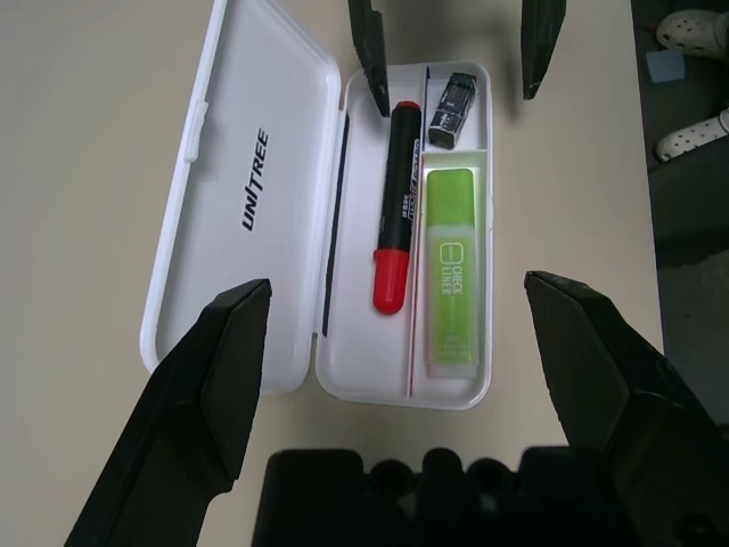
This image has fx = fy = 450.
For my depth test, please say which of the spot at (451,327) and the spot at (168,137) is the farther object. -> The spot at (168,137).
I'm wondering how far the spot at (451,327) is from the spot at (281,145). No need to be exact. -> Approximately 130 mm.
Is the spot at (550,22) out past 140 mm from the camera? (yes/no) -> Yes.
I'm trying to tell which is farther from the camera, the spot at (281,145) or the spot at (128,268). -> The spot at (128,268).
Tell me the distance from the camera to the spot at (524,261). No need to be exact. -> Approximately 242 mm.
